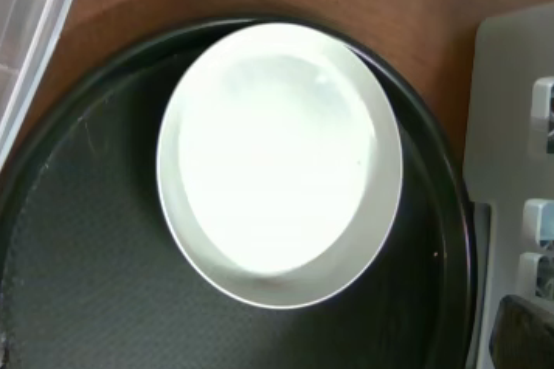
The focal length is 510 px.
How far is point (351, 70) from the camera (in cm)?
37.2
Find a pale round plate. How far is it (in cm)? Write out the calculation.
Pixel: (280, 155)
Edge pixels: (279, 24), (279, 307)
Apparent span = 307 - 24 = 283 px
Real span ≈ 18.9 cm
Depth = focal length * real span / apparent span = 510 * 18.9 / 283 = 34.1 cm
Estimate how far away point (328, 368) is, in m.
0.36
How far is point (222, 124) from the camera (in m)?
0.33
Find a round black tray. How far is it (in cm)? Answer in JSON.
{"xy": [138, 349], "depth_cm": 30.0}
